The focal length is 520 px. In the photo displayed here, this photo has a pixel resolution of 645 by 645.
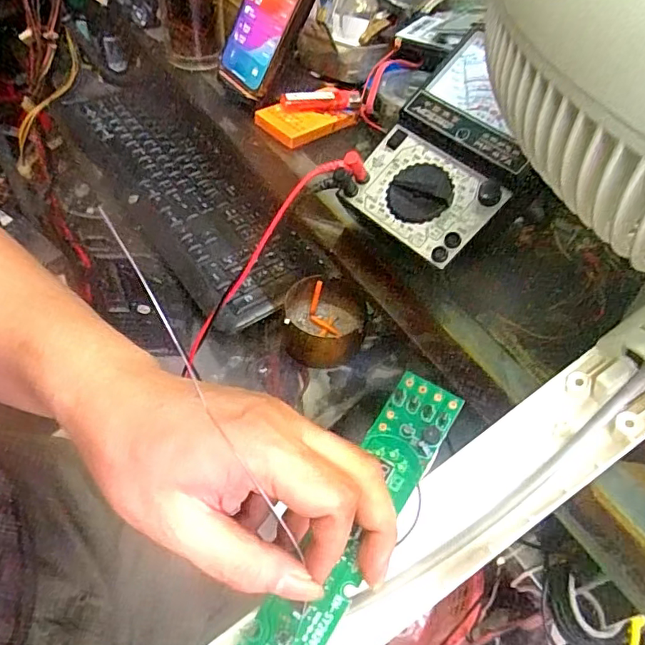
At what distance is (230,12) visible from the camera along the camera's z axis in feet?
1.89

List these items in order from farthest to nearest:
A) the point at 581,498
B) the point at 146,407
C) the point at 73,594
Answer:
1. the point at 73,594
2. the point at 581,498
3. the point at 146,407

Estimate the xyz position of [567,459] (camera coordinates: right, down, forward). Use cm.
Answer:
(11.6, 6.5, 24.6)

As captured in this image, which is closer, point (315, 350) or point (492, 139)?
point (492, 139)

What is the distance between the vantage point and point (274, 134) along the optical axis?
1.629ft

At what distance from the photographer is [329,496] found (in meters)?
0.21

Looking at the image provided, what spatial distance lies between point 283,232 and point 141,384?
331mm

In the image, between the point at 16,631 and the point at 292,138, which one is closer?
the point at 16,631

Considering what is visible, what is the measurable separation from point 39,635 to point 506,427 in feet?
1.36

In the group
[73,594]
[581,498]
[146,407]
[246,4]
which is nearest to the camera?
[146,407]

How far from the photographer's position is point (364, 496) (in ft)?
0.76

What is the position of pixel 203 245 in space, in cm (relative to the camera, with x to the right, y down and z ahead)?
(-12.6, -8.1, 55.0)

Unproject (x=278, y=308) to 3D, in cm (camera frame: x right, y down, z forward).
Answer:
(-4.2, -1.3, 49.8)

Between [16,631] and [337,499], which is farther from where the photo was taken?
[16,631]

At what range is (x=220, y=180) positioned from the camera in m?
0.61

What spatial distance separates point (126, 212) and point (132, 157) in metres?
0.10

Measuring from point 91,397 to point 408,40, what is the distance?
47.1 centimetres

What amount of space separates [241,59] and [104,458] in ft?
1.44

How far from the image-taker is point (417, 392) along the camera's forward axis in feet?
0.92

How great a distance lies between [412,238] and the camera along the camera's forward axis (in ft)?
1.20

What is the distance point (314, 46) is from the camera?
0.53 meters

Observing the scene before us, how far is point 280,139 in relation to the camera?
1.616 ft

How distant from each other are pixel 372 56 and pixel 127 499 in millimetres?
485
